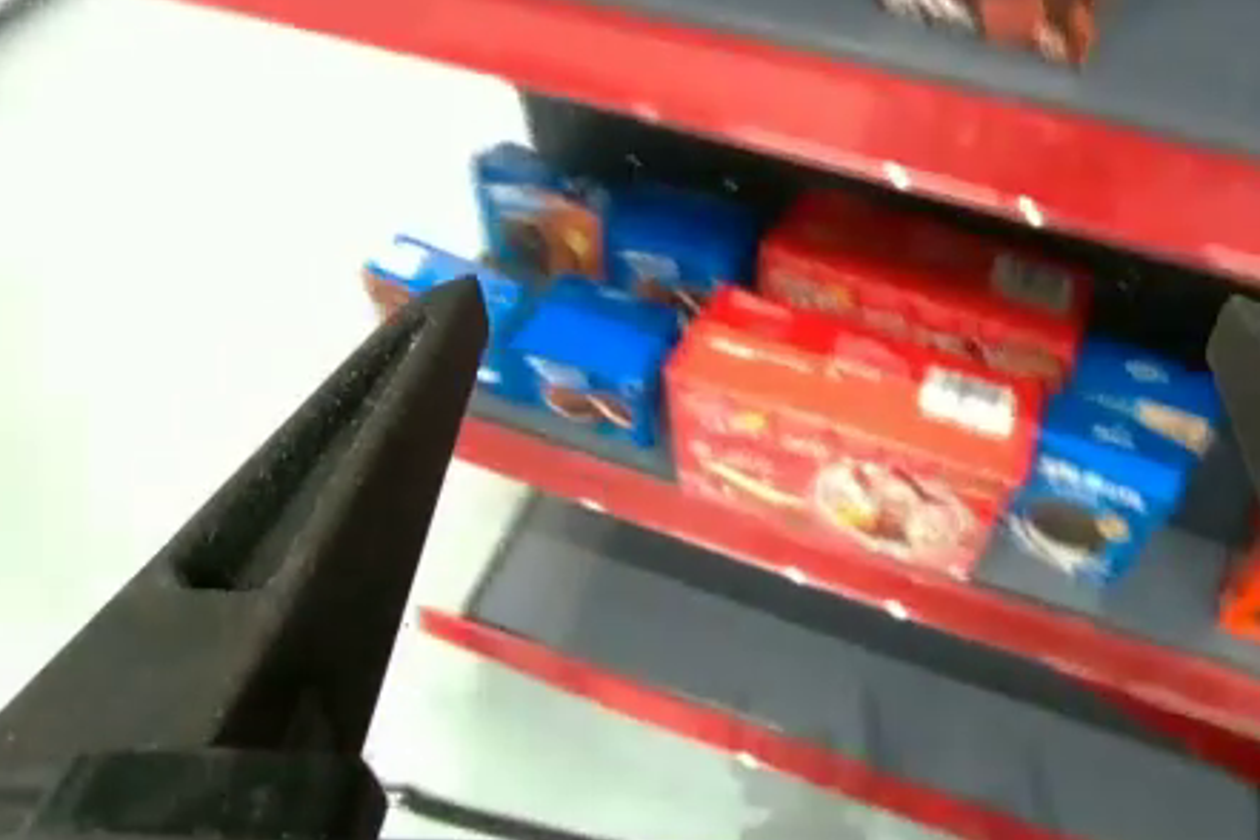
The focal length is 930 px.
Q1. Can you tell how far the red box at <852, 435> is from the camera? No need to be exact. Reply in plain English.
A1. The z-distance from the camera to the red box at <852, 435> is 60 cm.

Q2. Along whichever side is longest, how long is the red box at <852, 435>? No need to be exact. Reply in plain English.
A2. The longest visible dimension of the red box at <852, 435> is 23 cm.

